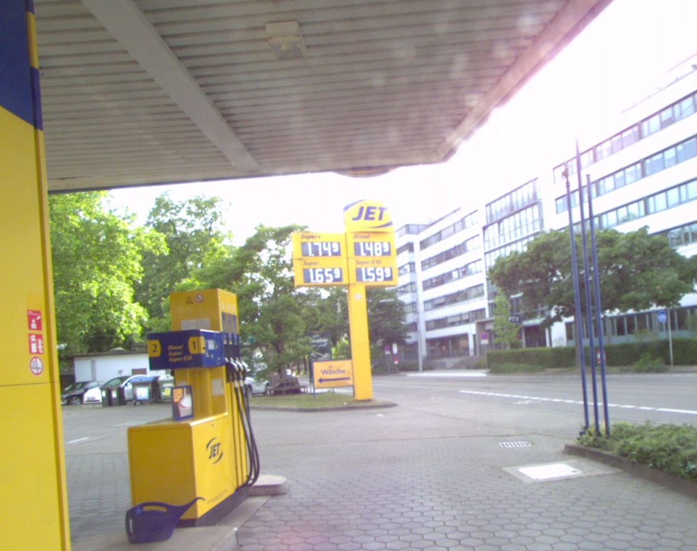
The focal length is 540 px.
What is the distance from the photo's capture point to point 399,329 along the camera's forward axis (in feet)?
209

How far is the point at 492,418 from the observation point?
14.7 m

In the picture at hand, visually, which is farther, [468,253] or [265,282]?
[468,253]

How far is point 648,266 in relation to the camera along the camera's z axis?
2949 centimetres

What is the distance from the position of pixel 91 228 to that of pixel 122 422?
23993 millimetres

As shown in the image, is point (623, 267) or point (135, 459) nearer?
point (135, 459)

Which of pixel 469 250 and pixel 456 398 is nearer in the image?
pixel 456 398

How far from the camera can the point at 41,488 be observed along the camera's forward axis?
8.86 ft

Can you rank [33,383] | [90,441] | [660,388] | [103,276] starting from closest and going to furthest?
[33,383] < [90,441] < [660,388] < [103,276]

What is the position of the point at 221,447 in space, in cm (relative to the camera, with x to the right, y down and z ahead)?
(-124, 173, 535)

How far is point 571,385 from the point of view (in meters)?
23.7

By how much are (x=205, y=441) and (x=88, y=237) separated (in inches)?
1534

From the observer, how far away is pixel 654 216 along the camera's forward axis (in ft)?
137

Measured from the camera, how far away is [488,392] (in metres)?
23.5

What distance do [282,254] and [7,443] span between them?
26.8 metres

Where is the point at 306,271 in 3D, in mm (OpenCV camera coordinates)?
(-1416, -60, 20744)

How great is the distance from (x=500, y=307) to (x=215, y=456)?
4843 cm

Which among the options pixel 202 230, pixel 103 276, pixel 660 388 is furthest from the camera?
pixel 202 230

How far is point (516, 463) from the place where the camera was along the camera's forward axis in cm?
802

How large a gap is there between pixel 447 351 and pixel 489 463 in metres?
60.3

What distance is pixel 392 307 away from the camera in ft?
216

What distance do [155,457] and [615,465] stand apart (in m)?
5.62

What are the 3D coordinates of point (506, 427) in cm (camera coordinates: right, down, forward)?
(392, 369, 1245)
